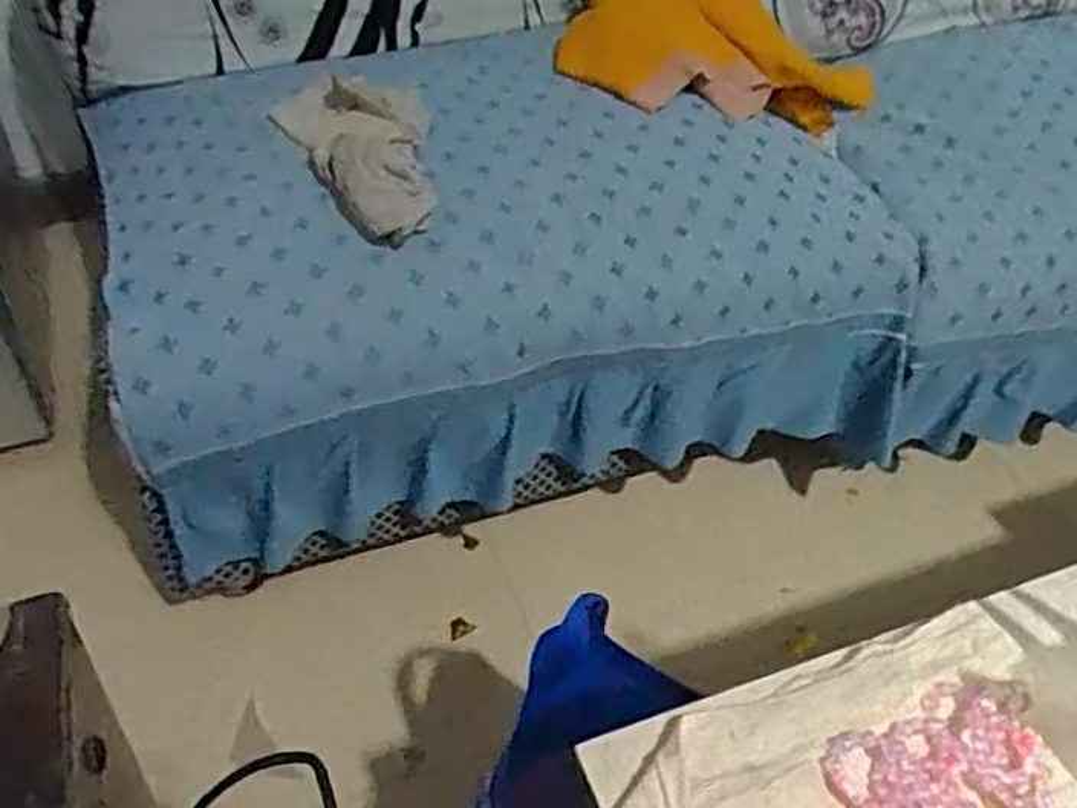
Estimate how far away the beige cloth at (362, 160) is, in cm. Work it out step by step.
Edge pixels: (313, 82), (424, 229)
Physical size ≈ 21.2 cm
Size in pixels = √((424 - 313)² + (229 - 82)²) = 184 px
Focal length ≈ 940 px
Distance = focal length × physical size / size in pixels = 940 × 21.2 / 184 = 108.3 cm
